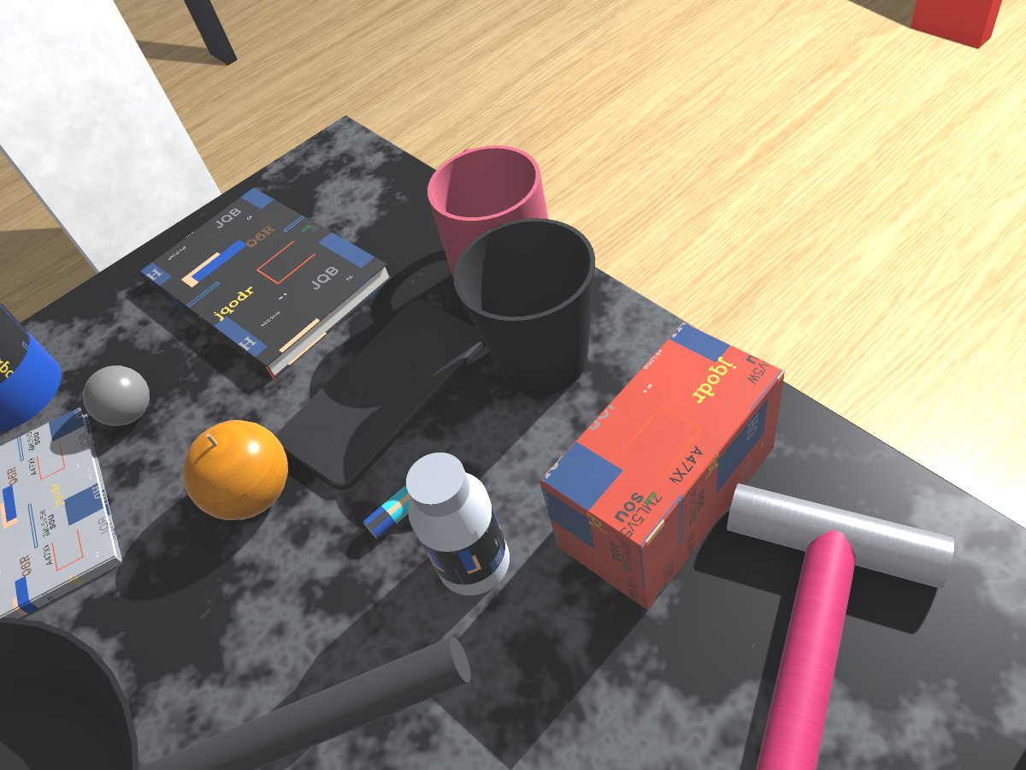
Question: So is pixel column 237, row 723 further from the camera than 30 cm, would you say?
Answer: yes

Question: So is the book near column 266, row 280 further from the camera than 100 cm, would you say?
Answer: no

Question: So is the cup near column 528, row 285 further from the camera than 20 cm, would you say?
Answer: yes

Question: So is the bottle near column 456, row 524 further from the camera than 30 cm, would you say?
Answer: yes

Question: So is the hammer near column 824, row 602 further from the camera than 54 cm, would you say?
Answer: no

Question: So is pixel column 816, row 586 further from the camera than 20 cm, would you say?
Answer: yes

